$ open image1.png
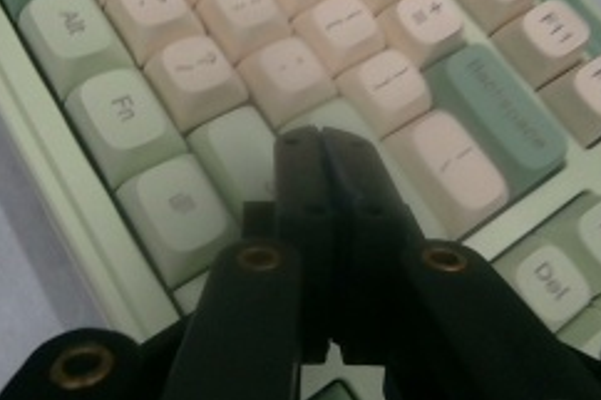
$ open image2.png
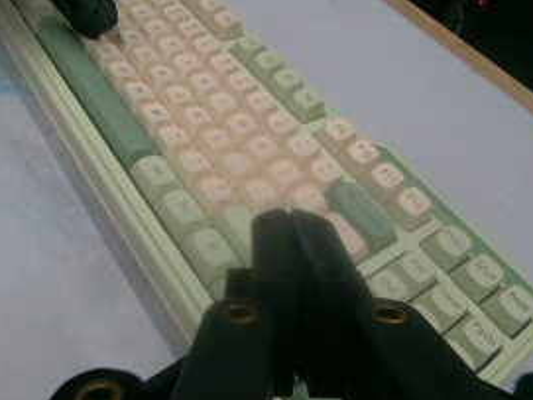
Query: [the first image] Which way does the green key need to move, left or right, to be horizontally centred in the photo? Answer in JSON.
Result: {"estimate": "left"}
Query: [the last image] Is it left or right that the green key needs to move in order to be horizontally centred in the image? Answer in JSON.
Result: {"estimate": "left"}
